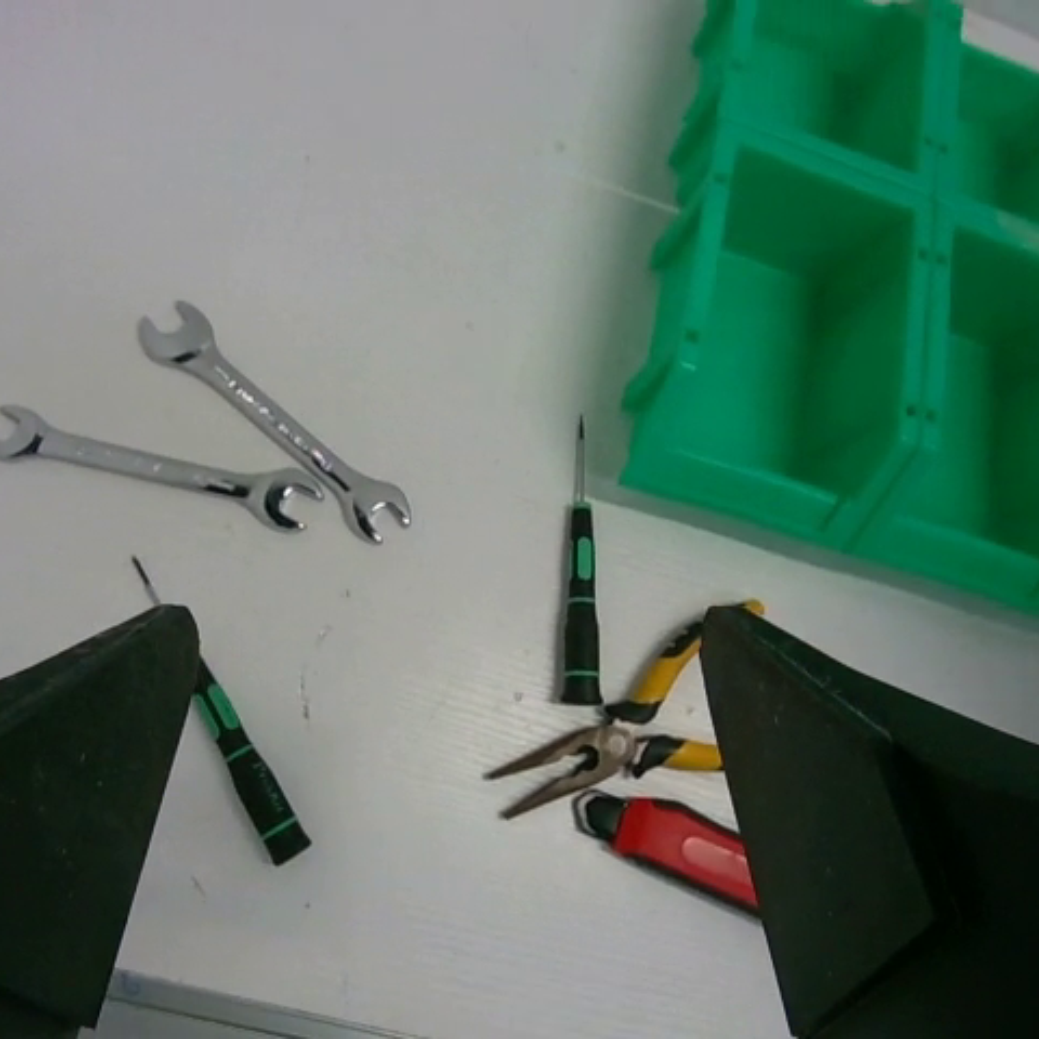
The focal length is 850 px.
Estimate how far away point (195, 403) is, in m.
0.391
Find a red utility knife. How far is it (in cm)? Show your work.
Location: (674, 843)
Edge pixels: (659, 874), (687, 810)
Size in the image = √((687 − 659)² + (874 − 810)²) = 70 px
True size ≈ 3.0 cm
Depth = focal length × true size / size in the image = 850 × 3.0 / 70 = 36.4 cm
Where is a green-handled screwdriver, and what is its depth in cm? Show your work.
Location: (583, 622)
Edge pixels: (581, 418), (581, 704)
Size in the image = 704 − 418 = 286 px
True size ≈ 14.4 cm
Depth = focal length × true size / size in the image = 850 × 14.4 / 286 = 42.8 cm
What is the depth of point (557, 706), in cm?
39.0
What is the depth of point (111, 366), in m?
0.387
